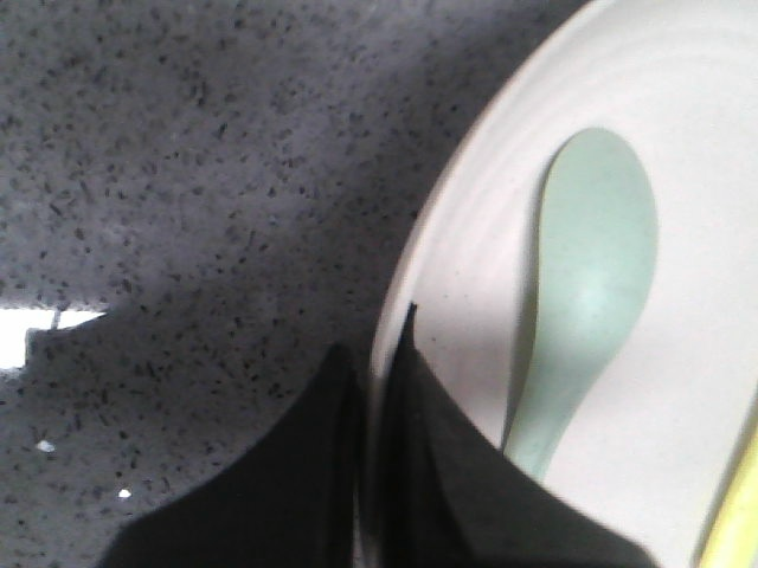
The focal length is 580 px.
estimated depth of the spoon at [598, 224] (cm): 16.8
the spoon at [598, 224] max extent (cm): 8.5
